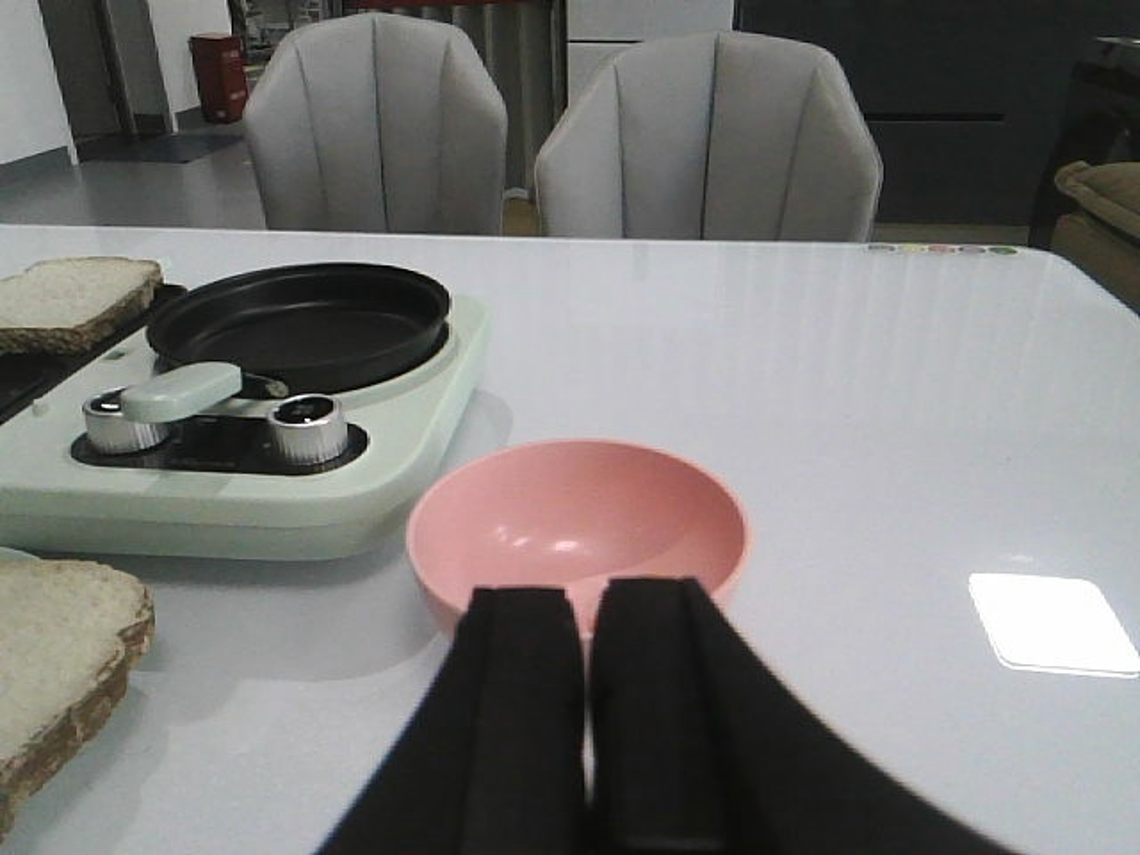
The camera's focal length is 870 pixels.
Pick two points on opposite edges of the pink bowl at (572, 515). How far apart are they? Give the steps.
Actual span ≈ 13.0 cm
Edges: (407, 538), (749, 538)
Span in pixels = 749 - 407 = 342 px
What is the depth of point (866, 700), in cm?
33.4
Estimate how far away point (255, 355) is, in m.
0.497
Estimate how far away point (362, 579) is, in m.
0.402
